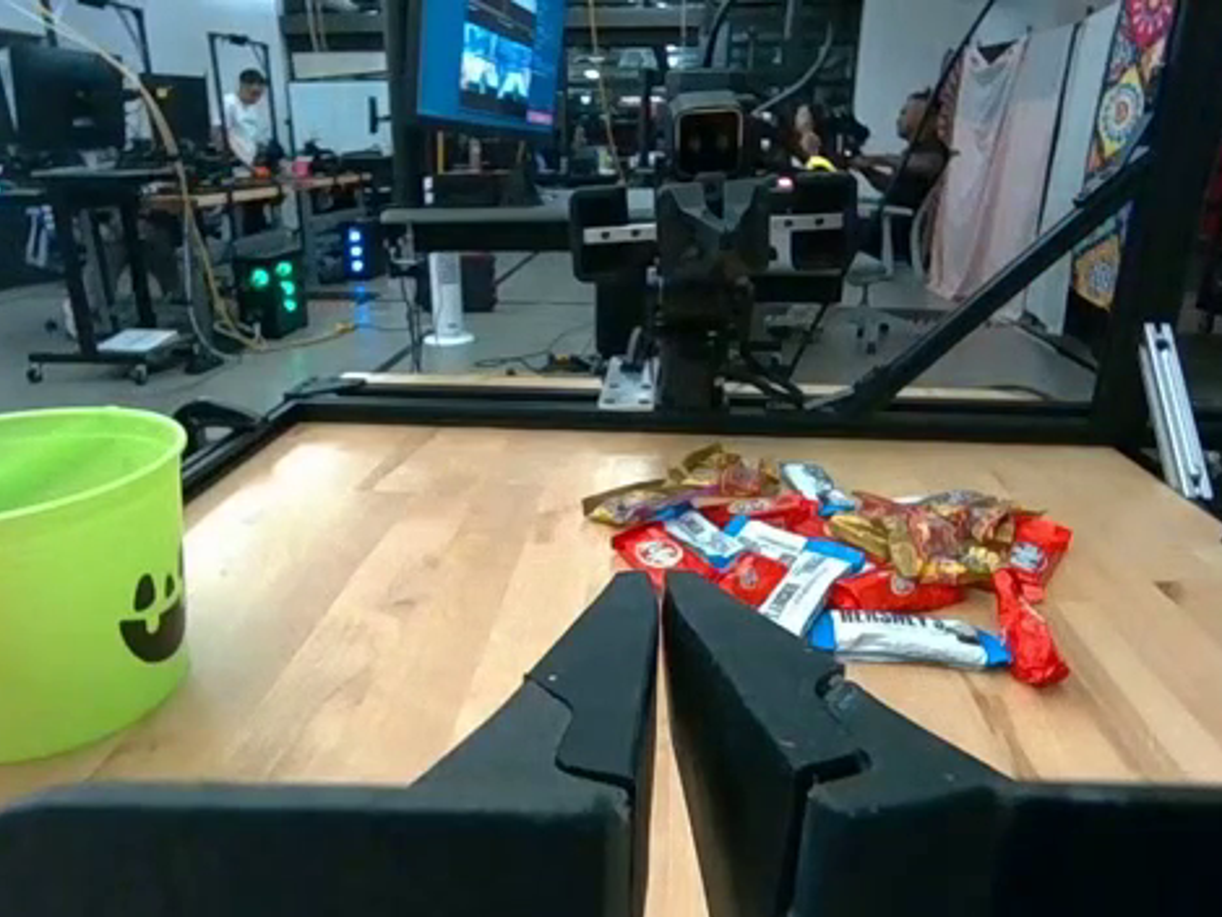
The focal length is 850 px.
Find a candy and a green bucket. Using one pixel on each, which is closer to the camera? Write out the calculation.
Candy: pixel (866, 636), depth ≈ 41.6 cm
Green bucket: pixel (48, 608), depth ≈ 32.7 cm
Depths: 32.7 < 41.6
Answer: green bucket
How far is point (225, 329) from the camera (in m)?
4.57
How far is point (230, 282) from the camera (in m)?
4.60
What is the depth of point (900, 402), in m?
0.76
